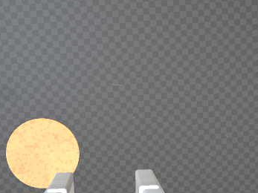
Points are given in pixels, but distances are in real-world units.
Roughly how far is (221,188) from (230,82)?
15.5 centimetres

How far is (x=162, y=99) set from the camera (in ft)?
1.152

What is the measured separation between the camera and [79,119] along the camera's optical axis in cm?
34.1

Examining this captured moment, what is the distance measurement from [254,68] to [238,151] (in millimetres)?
119

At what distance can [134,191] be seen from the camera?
359mm

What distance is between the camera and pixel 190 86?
354 mm

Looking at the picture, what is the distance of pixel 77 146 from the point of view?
0.340 m

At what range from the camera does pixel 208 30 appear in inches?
13.75

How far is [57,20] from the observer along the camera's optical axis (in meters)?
0.326

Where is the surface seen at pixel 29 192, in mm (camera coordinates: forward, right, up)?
(343, -139, -135)

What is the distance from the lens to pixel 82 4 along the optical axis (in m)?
0.327

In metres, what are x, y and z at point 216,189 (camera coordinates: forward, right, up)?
(0.373, 0.127, -0.136)
